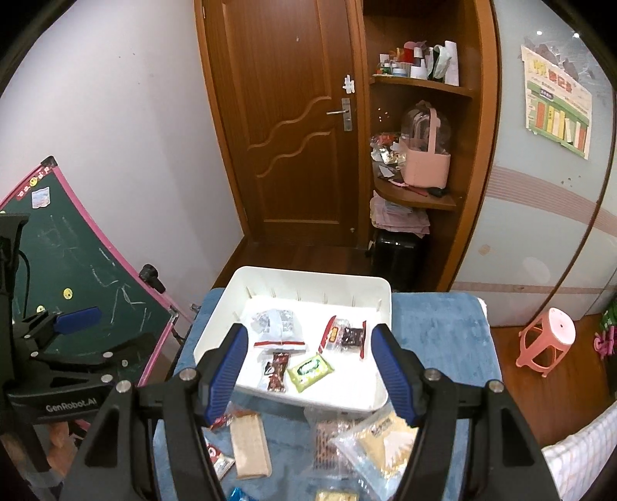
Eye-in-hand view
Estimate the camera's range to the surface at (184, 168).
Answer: 102.7 cm
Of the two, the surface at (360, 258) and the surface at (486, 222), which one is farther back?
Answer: the surface at (360, 258)
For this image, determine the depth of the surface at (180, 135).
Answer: 93.9 cm
